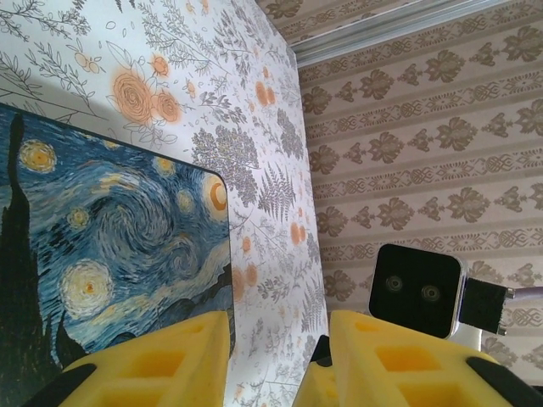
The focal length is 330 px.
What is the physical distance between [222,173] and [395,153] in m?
0.444

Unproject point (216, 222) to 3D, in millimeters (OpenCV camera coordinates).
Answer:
(-39, 13, 226)

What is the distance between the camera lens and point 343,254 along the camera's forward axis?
0.719 metres

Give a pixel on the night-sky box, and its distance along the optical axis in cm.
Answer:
(128, 254), 15.5 cm

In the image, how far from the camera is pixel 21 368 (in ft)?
0.358

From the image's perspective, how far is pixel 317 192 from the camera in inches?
29.59

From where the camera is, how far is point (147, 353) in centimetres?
7.0

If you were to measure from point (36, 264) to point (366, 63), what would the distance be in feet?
2.460

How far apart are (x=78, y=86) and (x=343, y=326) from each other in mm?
239

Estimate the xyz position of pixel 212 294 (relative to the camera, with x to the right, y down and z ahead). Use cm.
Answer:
(-4.0, 5.8, 21.1)

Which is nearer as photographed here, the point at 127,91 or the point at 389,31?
the point at 127,91

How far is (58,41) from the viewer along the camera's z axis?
0.714ft

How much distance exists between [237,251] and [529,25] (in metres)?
0.678

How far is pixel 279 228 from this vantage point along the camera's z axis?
51.8 centimetres

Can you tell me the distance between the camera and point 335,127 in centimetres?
74.5

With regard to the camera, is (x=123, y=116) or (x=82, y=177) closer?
(x=82, y=177)

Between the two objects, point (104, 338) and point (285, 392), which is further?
point (285, 392)

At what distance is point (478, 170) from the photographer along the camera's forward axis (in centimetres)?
62.7
